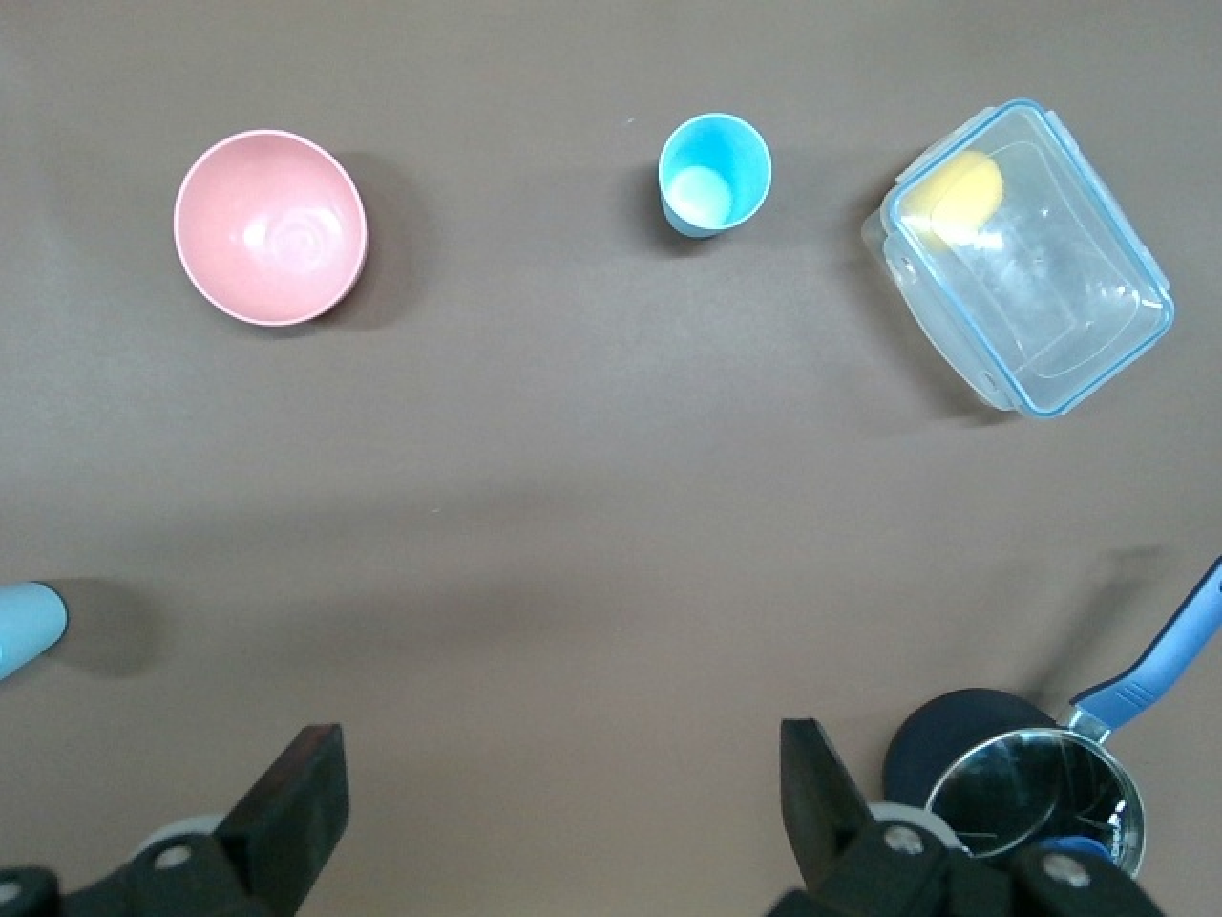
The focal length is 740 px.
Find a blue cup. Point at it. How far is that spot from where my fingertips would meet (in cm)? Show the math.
Where the fingertips would meet: pixel (567, 730), depth ≈ 16.4 cm
Blue cup: pixel (715, 163), depth ≈ 55.3 cm
Forward = object depth − fingertip depth = 55.3 − 16.4 = 38.9 cm
Right of the fingertips ≈ 8.5 cm
Down from the fingertips ≈ -28.4 cm
Straight-line distance = √(forward² + right² + down²) = √(38.9² + 8.5² + (-28.4)²) = 48.9 cm
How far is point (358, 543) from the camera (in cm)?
59.3
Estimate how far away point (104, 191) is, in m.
0.559
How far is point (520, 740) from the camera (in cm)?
61.4
